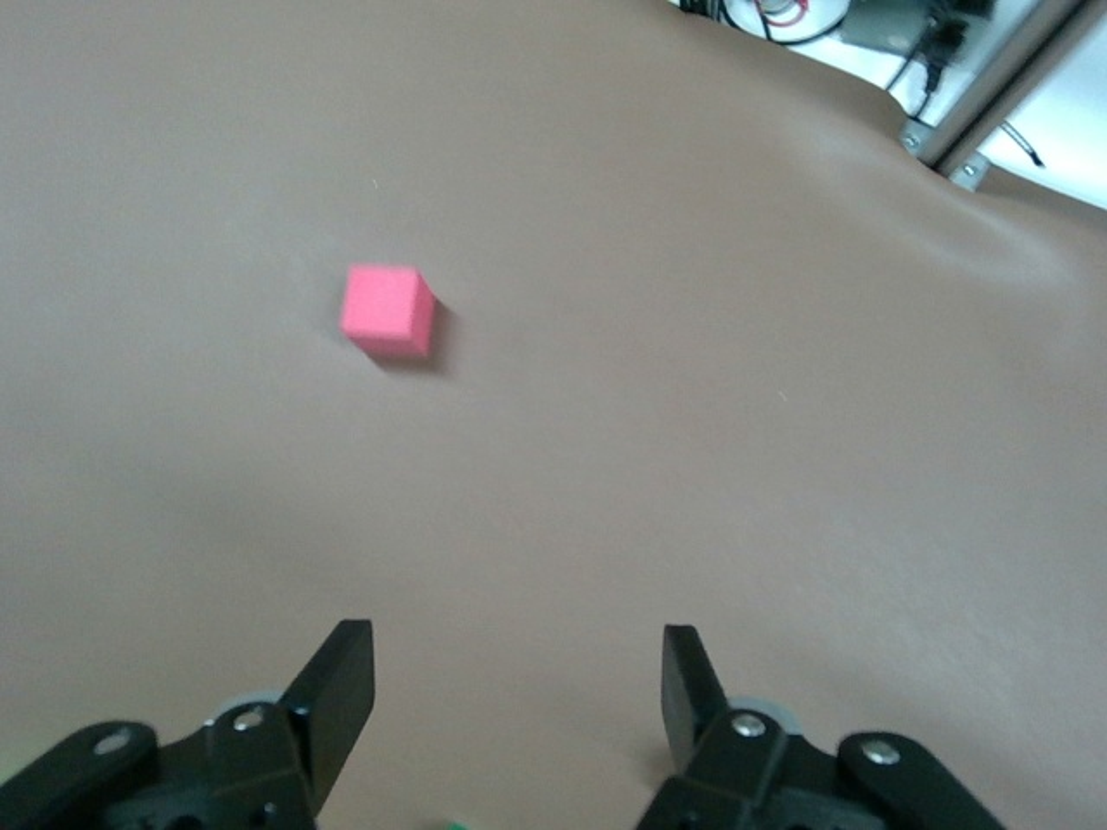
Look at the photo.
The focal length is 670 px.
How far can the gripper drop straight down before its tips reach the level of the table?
Approximately 40.9cm
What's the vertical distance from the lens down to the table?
Approximately 58.1cm
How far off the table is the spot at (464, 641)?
Approximately 0.0cm
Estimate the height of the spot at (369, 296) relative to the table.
Approximately 5.9cm
